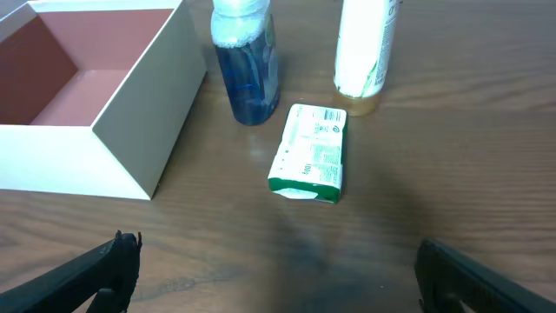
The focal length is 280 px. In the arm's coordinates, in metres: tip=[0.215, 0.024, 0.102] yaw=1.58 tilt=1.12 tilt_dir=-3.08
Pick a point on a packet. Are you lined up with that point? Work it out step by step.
Packet: pixel (310, 152)
Where the gripper would land if it went straight down: below the image
Gap right in the image ≈ 0.019 m
Gap up in the image ≈ 0.113 m
Image right, in the arm's axes = (cos(yaw), sin(yaw)) = (cos(1.58), sin(1.58)) = (-0.009, 1.000)
Image up, in the arm's axes = (-sin(yaw), cos(yaw)) = (-1.000, -0.009)
Move = gap right * image right + gap up * image up = 0.019 * (-0.009, 1.000) + 0.113 * (-1.000, -0.009) = (-0.113, 0.018) m
Goal = tip + move = (0.215, 0.024) + (-0.113, 0.018) = (0.102, 0.042) m
Length of the move = sqrt((-0.113)^2 + 0.018^2) = 0.114 m
Lined up (within 0.02 m)? 0.114 >= 0.02, so no
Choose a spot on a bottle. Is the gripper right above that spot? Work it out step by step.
Bottle: pixel (248, 65)
Where the gripper would land if it went straight down: below the image
Gap right in the image ≈ -0.028 m
Gap up in the image ≈ 0.174 m
Image right, in the arm's axes = (cos(yaw), sin(yaw)) = (cos(1.58), sin(1.58)) = (-0.009, 1.000)
Image up, in the arm's axes = (-sin(yaw), cos(yaw)) = (-1.000, -0.009)
Move = gap right * image right + gap up * image up = -0.028 * (-0.009, 1.000) + 0.174 * (-1.000, -0.009) = (-0.174, -0.030) m
Goal = tip + move = (0.215, 0.024) + (-0.174, -0.030) = (0.041, -0.006) m
Length of the move = sqrt((-0.174)^2 + (-0.030)^2) = 0.177 m
Lined up (within 0.02 m)? 0.177 >= 0.02, so no
